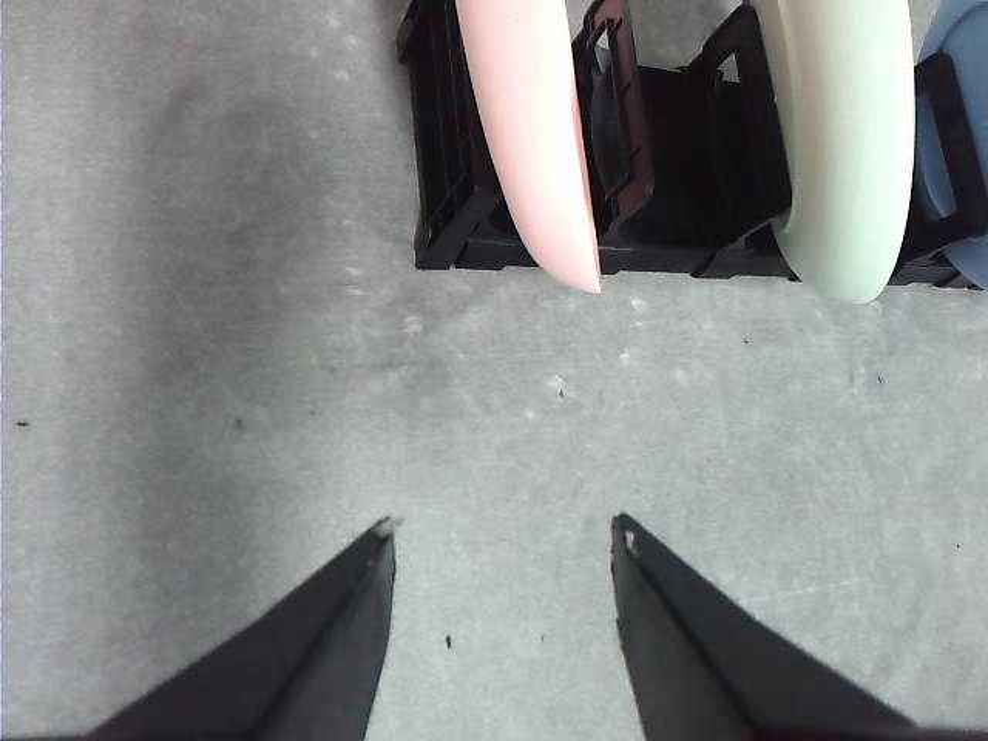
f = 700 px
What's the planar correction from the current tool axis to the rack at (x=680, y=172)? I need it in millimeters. right: 94 mm, up: 39 mm
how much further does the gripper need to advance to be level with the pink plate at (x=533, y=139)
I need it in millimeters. 125 mm
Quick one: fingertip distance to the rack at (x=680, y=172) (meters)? 0.308 m
